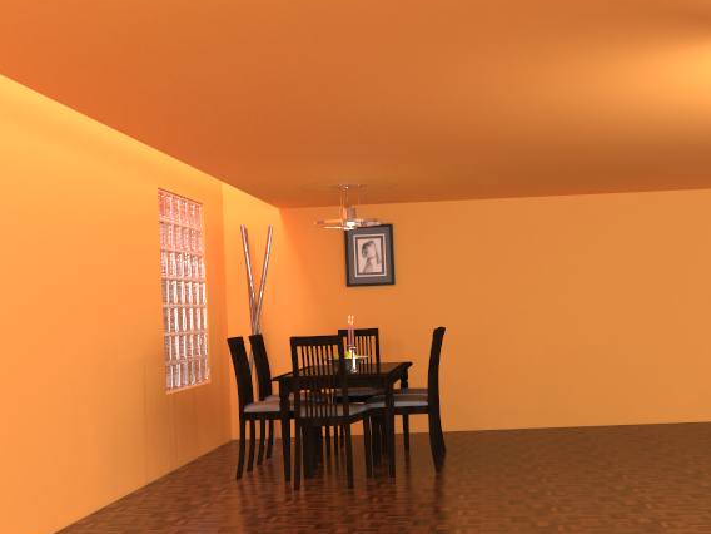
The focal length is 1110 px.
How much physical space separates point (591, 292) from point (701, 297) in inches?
31.9

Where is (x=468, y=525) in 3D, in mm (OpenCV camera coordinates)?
(474, 1082, 4593)

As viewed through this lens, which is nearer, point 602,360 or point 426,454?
point 426,454

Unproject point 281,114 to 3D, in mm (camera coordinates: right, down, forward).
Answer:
(-295, -607, 4501)

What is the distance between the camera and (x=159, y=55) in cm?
345

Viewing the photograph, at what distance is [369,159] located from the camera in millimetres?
5899

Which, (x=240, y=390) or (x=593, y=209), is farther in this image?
(x=593, y=209)

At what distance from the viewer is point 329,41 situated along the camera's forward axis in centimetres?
333

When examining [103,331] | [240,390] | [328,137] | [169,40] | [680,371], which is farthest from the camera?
[680,371]

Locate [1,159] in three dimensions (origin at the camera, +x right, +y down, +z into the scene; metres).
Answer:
(-1.43, -0.43, 4.64)

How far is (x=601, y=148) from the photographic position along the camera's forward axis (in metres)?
5.76

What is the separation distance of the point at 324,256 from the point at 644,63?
15.8 ft

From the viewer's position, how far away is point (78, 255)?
5424 mm

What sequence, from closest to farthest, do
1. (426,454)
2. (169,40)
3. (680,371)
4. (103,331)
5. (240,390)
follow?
(169,40), (103,331), (240,390), (426,454), (680,371)

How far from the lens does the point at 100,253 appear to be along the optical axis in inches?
226

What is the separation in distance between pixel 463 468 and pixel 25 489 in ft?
8.35

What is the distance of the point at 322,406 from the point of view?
19.1 ft

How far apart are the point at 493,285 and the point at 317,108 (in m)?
4.06

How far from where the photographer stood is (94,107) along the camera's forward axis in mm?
4234

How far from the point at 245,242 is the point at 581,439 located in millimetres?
2757

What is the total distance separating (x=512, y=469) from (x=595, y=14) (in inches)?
140

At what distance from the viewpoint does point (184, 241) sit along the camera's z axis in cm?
739

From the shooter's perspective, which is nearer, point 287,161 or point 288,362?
point 287,161
